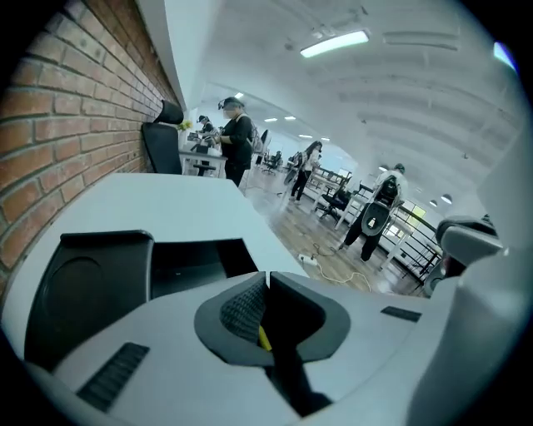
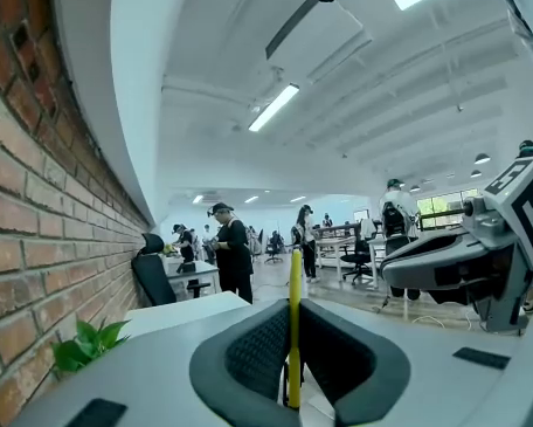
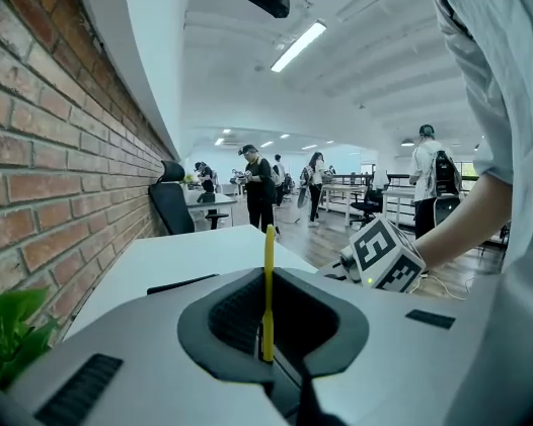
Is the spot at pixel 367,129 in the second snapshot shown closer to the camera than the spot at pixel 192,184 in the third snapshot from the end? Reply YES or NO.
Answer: NO
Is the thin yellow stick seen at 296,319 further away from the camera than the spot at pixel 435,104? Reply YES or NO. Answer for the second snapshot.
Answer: NO
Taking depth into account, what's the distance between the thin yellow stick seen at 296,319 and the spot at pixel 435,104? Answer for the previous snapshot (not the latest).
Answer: 5.30 metres
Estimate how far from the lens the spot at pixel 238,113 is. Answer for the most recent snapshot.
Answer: 2.96 metres
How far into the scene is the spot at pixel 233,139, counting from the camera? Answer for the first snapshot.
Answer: 1.37 metres
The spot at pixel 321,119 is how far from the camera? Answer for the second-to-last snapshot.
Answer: 3.66 metres
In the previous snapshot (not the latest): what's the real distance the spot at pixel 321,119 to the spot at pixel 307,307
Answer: 4.38 metres
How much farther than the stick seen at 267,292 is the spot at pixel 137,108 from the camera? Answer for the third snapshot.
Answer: 0.51 metres
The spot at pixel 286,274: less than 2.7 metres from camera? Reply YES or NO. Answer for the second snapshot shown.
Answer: NO
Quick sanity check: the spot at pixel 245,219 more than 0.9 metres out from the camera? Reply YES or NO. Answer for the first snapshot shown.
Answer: NO
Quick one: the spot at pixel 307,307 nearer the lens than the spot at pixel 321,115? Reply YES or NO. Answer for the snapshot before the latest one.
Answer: YES
